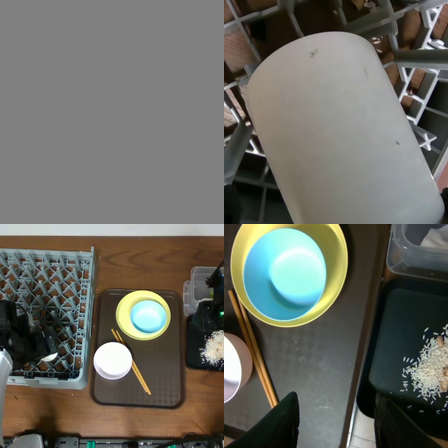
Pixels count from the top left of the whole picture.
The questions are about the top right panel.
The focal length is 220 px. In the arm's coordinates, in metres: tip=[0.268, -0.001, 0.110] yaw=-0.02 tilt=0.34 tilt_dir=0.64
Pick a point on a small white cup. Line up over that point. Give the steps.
Small white cup: pixel (337, 127)
Where the gripper would land: (337, 197)
Error right in the image ≈ -0.003 m
Error up in the image ≈ 0.035 m
Image right, in the arm's axes = (cos(yaw), sin(yaw)) = (cos(-0.02), sin(-0.02)) = (1.000, -0.020)
Image up, in the arm's axes = (-sin(yaw), cos(yaw)) = (0.020, 1.000)
Move = error right × image right + error up × image up = -0.003 × (1.000, -0.020) + 0.035 × (0.020, 1.000) = (-0.002, 0.035) m
New position = tip + move = (0.268, -0.001) + (-0.002, 0.035) = (0.266, 0.034) m
Distance to move = √((-0.002)² + 0.035²) = 0.035 m
Lined up before moving (within 0.02 m)? 0.035 ≥ 0.02, so no
